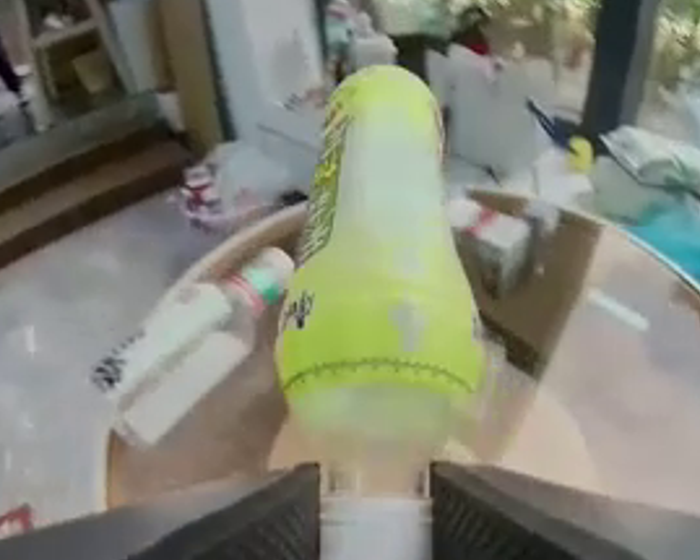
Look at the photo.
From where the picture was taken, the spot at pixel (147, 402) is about 28.5 cm away.
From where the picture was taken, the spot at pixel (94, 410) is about 81.9 cm away.
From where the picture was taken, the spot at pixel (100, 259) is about 127.8 cm away.
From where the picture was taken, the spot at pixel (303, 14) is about 107.5 cm away.
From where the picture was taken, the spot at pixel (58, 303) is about 111.8 cm away.
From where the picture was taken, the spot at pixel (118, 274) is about 119.8 cm away.
